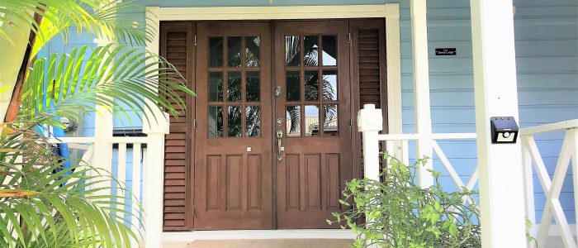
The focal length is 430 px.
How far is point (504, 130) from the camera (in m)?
1.249
